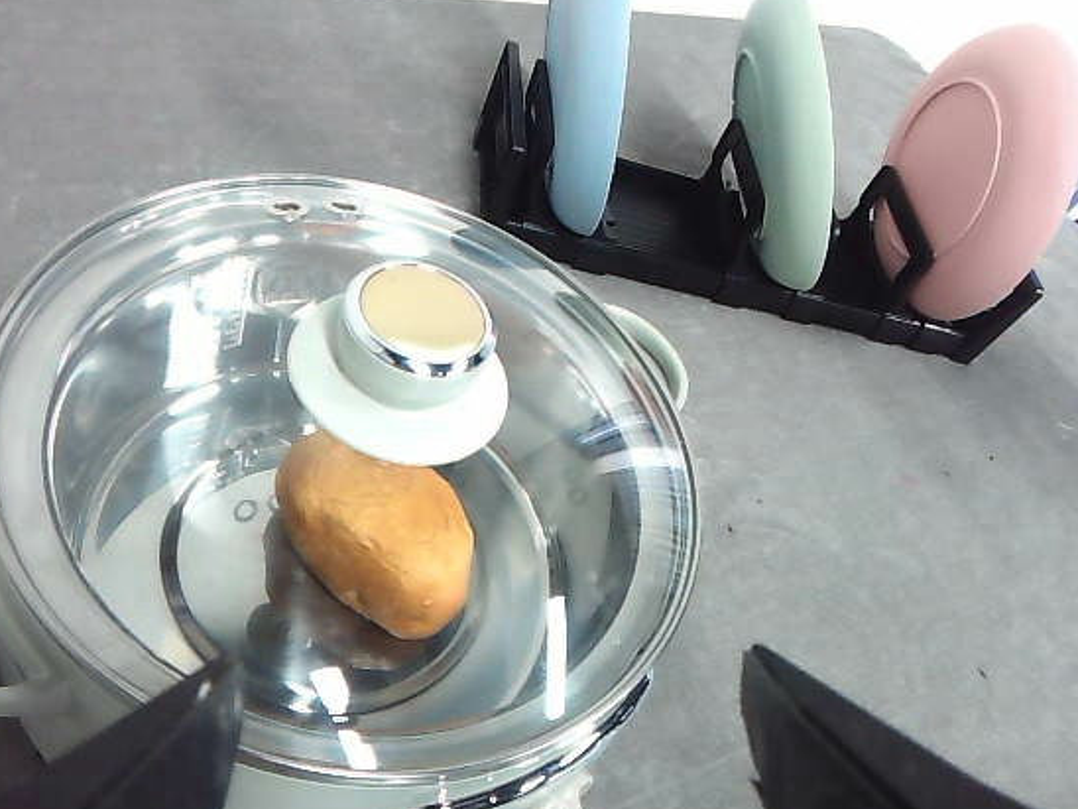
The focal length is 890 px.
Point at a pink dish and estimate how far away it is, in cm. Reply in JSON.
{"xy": [984, 150], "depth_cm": 60.4}
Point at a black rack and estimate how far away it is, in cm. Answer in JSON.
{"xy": [673, 233], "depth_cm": 67.9}
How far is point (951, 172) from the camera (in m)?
0.636
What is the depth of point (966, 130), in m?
0.621
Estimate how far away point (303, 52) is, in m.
0.675
